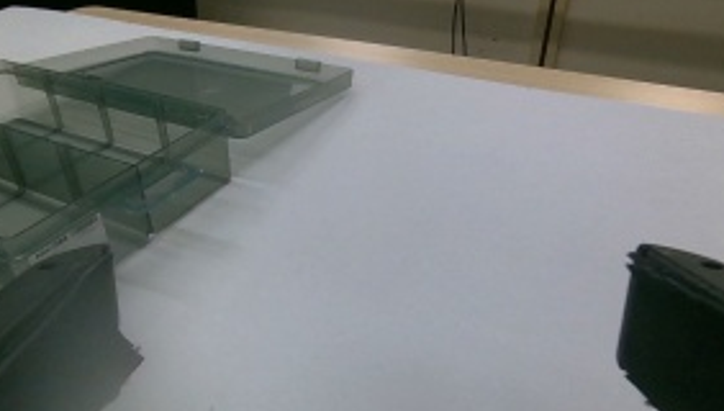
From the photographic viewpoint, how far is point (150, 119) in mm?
313

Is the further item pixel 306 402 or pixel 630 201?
pixel 630 201

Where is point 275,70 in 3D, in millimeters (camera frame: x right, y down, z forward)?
(-69, -106, 442)

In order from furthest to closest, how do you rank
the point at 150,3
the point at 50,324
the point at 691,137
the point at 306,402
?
the point at 150,3
the point at 691,137
the point at 306,402
the point at 50,324

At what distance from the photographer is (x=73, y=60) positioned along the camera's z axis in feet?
1.551

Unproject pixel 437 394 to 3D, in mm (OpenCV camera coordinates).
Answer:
(25, 64, 189)

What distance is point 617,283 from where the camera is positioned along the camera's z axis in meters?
0.237

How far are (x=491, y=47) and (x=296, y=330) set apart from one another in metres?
1.458

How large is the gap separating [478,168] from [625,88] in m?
0.220

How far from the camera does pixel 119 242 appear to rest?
0.786ft

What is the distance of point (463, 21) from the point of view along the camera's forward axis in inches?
60.10

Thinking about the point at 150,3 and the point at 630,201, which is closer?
the point at 630,201

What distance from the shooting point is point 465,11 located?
1.515 meters

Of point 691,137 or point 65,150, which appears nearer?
point 65,150

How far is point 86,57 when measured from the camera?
47.6 cm

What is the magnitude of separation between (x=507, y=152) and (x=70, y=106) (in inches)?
10.64

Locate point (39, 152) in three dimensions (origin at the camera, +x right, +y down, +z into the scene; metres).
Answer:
(-0.161, -0.026, 0.267)

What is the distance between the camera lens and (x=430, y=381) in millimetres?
194

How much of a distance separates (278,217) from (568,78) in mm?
321

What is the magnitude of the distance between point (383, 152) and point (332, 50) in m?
0.259

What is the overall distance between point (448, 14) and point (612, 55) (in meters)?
0.424

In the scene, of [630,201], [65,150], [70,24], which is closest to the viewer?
[65,150]

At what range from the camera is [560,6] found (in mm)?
1435
